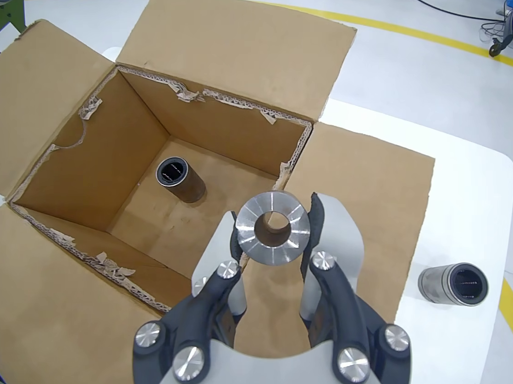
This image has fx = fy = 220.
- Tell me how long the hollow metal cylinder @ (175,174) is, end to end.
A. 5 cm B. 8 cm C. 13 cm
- B.
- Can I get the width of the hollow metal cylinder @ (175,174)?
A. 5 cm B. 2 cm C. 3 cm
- A.
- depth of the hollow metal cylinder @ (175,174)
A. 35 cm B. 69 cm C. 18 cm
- A.
